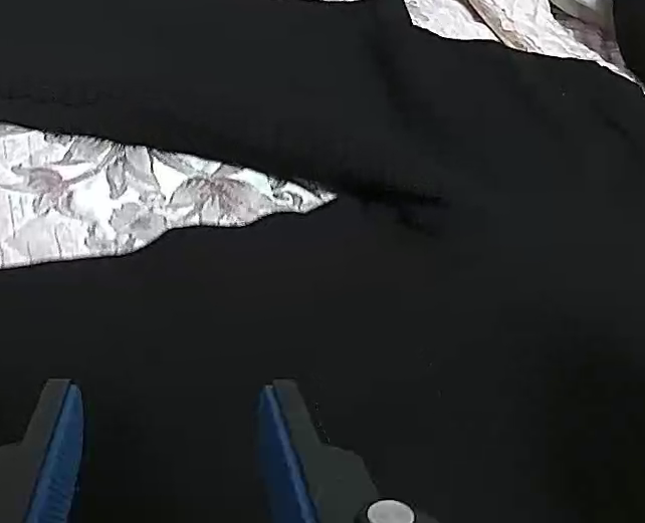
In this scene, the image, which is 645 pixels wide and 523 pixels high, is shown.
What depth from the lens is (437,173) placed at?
0.32 m

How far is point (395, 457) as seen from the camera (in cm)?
21.1

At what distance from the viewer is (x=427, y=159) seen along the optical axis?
1.075ft

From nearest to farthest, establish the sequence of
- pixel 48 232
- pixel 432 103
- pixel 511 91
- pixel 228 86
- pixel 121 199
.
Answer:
1. pixel 48 232
2. pixel 121 199
3. pixel 228 86
4. pixel 432 103
5. pixel 511 91

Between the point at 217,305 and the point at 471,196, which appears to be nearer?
the point at 217,305

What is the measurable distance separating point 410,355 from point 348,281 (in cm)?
4.0

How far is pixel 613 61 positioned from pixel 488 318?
1.689 feet

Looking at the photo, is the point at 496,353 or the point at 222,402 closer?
the point at 222,402

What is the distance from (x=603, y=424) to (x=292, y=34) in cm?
27.6

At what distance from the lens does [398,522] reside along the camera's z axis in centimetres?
8.2

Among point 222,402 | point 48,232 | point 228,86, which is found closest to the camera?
point 222,402

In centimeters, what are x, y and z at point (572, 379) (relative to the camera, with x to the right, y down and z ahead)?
(11.4, 5.2, 25.8)

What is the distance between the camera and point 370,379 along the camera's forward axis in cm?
23.0

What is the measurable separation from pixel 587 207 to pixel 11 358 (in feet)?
1.02

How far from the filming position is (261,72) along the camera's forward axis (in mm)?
329

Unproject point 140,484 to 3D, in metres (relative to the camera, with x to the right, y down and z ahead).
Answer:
(-0.053, 0.069, 0.176)

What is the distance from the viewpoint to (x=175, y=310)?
221 millimetres

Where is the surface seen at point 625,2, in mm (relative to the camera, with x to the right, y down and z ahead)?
(359, -276, 598)

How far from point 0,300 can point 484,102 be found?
31.1cm

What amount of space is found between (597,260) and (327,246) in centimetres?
15.7

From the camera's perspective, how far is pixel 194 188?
26.8 centimetres

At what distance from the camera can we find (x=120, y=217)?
0.800 ft

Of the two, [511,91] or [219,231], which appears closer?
[219,231]
